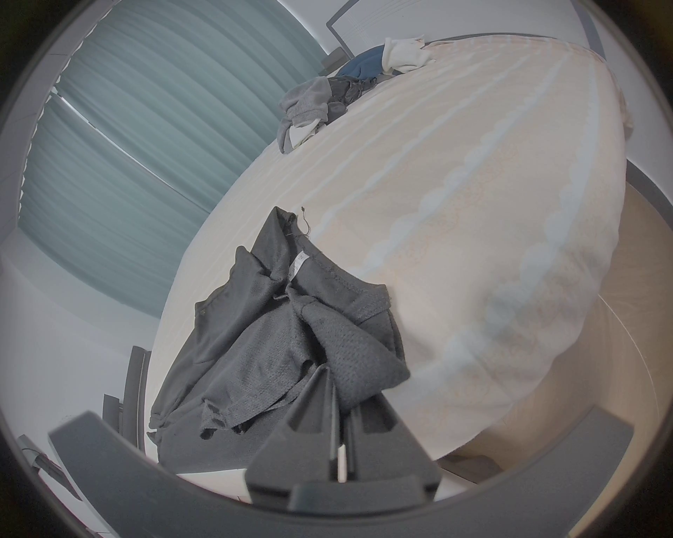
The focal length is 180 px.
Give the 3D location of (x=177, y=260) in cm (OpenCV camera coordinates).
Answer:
(-165.1, -8.6, 151.4)

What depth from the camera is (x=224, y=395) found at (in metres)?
0.117

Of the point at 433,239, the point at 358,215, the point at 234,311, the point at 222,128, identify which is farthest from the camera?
the point at 222,128

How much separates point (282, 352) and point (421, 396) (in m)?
0.084

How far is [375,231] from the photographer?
0.441 ft

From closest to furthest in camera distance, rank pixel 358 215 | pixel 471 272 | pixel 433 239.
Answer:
pixel 471 272 < pixel 433 239 < pixel 358 215

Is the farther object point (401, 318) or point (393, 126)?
point (393, 126)

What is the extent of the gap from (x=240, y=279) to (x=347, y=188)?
162mm

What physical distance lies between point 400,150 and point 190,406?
0.383m

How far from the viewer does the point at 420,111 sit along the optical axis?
185mm

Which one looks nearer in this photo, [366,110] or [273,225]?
[273,225]

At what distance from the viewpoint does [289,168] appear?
353 millimetres

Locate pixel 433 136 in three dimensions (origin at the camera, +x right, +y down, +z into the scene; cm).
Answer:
(10.0, -13.6, 14.7)

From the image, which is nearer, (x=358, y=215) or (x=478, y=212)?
(x=478, y=212)

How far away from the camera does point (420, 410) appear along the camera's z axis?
69 millimetres

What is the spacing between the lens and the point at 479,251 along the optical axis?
8.2cm

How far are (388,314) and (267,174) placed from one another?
0.524m

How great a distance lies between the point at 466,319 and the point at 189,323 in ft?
1.567

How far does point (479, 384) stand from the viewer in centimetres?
6.0

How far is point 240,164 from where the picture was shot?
1.286 metres

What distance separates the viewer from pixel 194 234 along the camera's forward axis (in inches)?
57.28

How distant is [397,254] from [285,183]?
0.962 feet

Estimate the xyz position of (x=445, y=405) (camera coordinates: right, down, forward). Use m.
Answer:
(0.051, 0.063, 0.064)
